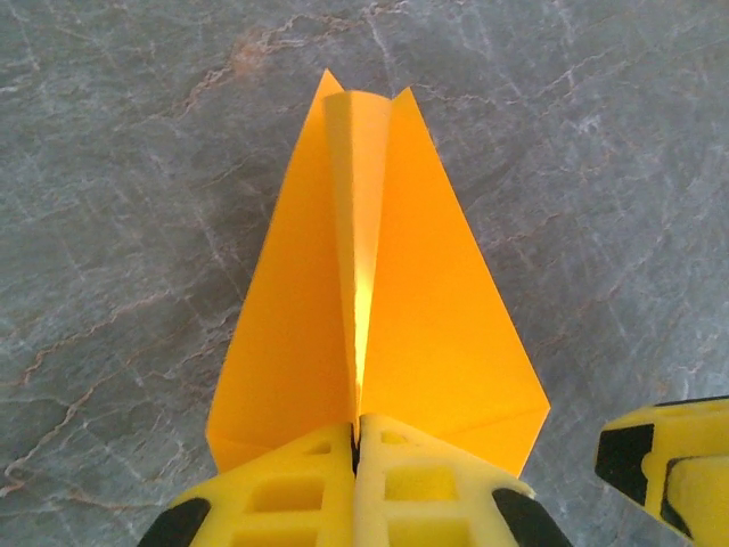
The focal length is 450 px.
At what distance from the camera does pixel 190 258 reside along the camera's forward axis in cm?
13.9

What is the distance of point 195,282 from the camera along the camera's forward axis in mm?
138

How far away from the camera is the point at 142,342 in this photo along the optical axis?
0.129 m

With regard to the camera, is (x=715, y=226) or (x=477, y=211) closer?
(x=477, y=211)

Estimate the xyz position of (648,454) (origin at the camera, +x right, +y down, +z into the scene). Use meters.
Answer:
(0.087, 0.054, 0.133)

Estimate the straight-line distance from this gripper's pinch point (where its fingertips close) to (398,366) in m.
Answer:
0.027

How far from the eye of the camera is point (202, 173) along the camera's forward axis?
144 millimetres

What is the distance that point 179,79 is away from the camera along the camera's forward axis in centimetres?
14.4

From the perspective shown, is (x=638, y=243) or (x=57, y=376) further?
(x=638, y=243)

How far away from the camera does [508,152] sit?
223mm

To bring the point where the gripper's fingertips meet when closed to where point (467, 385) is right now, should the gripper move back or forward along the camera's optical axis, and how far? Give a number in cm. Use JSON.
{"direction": "forward", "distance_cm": 2.6}

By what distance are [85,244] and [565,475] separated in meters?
0.224

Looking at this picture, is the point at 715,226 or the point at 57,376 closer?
the point at 57,376

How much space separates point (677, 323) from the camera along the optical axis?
28.8 centimetres

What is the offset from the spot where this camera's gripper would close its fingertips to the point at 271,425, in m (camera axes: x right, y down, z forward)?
(-0.023, 0.003, 0.017)

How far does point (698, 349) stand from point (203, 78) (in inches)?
13.34

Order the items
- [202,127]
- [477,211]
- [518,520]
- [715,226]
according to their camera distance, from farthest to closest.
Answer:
[715,226]
[477,211]
[202,127]
[518,520]

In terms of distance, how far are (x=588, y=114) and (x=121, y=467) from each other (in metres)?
0.290

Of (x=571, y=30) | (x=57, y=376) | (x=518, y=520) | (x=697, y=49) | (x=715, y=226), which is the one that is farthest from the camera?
(x=697, y=49)

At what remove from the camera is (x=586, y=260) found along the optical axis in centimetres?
24.5

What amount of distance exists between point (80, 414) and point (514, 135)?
0.217 meters

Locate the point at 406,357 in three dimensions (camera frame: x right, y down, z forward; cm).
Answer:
(1.2, 2.2, 11.7)

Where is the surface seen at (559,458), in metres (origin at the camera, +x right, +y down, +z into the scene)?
(0.096, 0.088, 0.213)

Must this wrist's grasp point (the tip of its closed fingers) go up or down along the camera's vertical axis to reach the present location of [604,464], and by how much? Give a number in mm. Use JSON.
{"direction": "down", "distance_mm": 24}

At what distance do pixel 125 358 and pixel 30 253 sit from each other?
0.122 ft

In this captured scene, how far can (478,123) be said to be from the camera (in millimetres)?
215

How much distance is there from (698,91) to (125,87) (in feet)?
1.363
